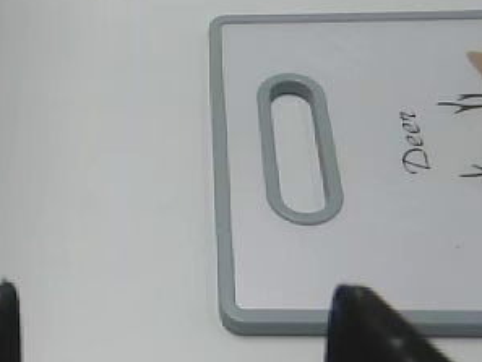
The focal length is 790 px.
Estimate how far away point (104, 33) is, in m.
0.536
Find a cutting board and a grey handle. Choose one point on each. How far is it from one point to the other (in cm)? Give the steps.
Cutting board: pixel (377, 164), depth ≈ 44.4 cm
Grey handle: pixel (299, 85), depth ≈ 48.7 cm
Offset across the image ≈ 5.9 cm
Depth offset = 48.7 − 44.4 = 4.3 cm
Straight-line distance = √(offset across the image² + depth offset²) = √(5.9² + 4.3²) = 7.3 cm
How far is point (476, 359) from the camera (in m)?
0.371
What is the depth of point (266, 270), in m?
0.402
